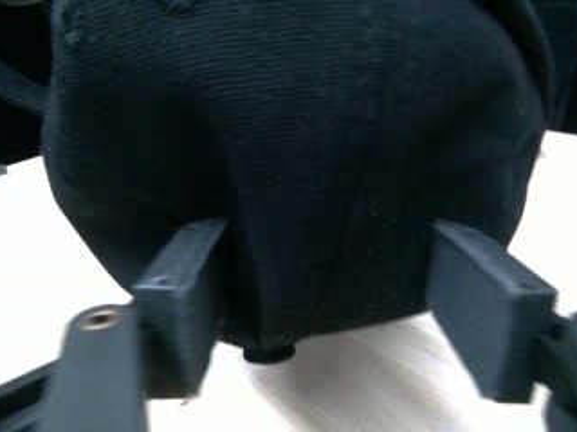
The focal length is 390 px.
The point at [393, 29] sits 0.091 metres from the camera.
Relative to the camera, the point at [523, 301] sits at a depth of 0.065 metres.
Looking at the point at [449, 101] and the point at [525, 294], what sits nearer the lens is the point at [525, 294].
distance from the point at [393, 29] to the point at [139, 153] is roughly 0.069 metres
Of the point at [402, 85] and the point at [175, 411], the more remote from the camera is the point at [175, 411].
